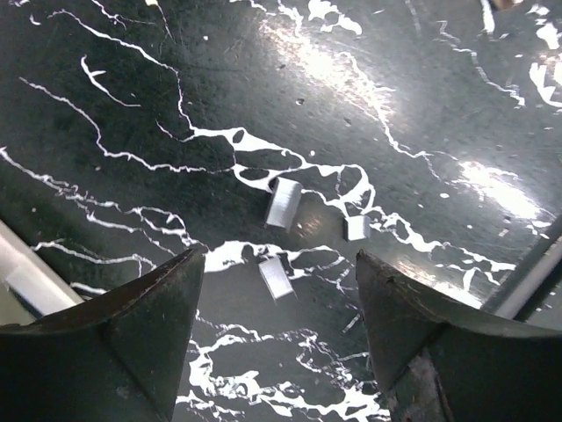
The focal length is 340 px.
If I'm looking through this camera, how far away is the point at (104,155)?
15.4 cm

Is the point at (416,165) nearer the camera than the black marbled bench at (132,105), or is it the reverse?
the black marbled bench at (132,105)

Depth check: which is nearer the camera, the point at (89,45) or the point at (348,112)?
the point at (89,45)

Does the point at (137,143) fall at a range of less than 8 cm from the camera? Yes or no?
no

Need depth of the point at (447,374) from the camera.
6.8 cm

